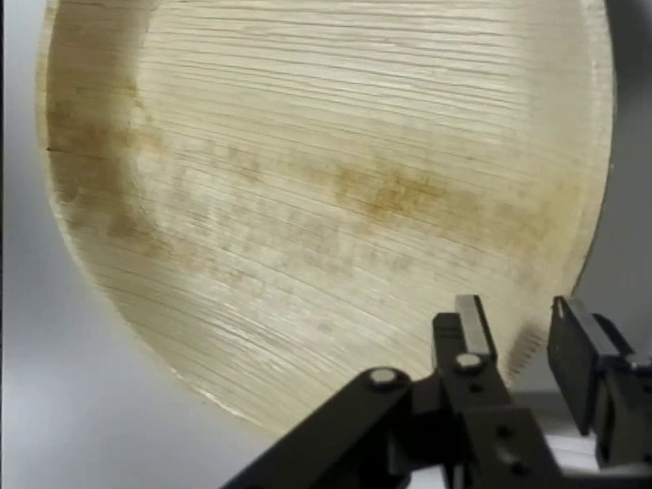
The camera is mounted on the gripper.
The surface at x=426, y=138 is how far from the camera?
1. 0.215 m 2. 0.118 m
1.
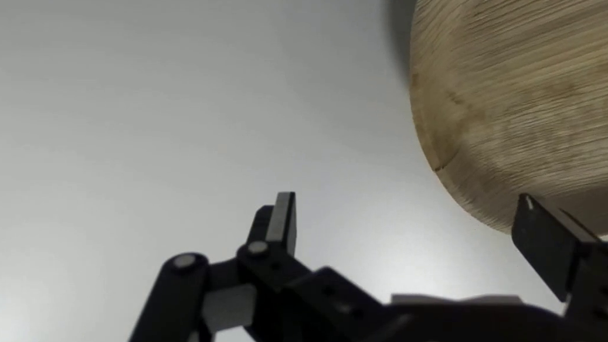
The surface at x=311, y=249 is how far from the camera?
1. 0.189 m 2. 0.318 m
2.
